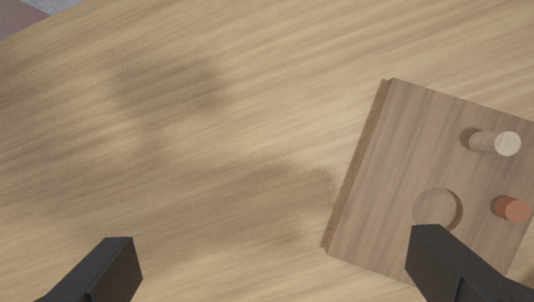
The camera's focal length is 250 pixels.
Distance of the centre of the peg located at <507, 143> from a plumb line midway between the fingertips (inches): 5
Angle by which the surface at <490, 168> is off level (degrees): 0
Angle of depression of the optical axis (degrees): 83
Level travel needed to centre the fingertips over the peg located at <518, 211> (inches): 6
